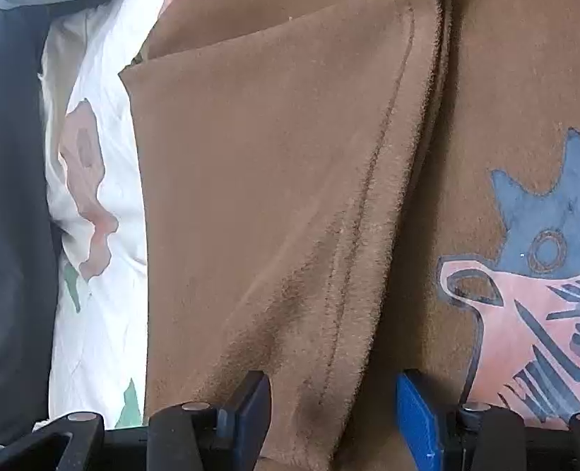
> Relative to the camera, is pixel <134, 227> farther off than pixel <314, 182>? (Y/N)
Y
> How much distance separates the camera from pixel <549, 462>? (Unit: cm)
7.6 cm, roughly.
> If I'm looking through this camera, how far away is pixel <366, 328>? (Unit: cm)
It's roughly 15.0 cm from the lens.
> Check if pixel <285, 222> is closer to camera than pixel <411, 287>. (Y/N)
N
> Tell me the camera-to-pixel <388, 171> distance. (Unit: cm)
About 16.4 cm from the camera.
